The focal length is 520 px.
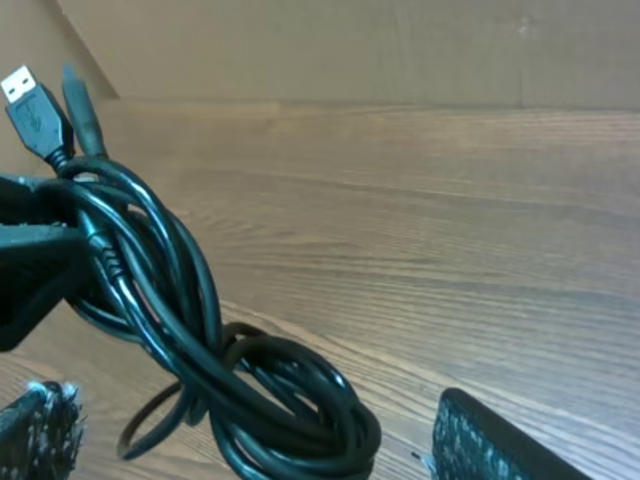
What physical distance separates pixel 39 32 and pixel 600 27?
96.0 cm

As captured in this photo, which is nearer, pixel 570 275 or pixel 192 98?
pixel 570 275

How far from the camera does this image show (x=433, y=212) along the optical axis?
0.623m

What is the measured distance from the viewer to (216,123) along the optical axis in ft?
2.934

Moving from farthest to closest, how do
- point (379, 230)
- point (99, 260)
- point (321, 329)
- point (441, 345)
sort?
point (379, 230) → point (321, 329) → point (441, 345) → point (99, 260)

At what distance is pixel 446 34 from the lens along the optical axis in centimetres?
65.4

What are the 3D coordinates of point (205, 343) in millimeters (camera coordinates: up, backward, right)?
(-27, -132, -30)

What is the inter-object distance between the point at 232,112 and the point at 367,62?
10.88 inches

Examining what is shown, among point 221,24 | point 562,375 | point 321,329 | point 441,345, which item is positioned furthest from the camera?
point 221,24

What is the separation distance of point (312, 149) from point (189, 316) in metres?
0.651

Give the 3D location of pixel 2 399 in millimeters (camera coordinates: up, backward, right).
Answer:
(-210, -640, -416)

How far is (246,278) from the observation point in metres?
0.643

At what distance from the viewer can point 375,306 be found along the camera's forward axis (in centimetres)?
56.5

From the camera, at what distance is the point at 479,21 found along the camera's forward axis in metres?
0.624

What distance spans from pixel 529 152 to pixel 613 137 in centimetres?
8.7

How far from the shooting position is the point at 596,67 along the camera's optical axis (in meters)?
0.610

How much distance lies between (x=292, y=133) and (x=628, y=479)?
0.589 m

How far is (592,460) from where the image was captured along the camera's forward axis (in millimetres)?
424

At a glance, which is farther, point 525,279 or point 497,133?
point 497,133

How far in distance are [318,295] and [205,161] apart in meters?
0.355

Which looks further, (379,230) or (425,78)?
(425,78)

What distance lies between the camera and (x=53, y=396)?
8.2 cm

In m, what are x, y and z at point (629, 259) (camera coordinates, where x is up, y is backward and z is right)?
(-0.017, -0.517, 0.287)
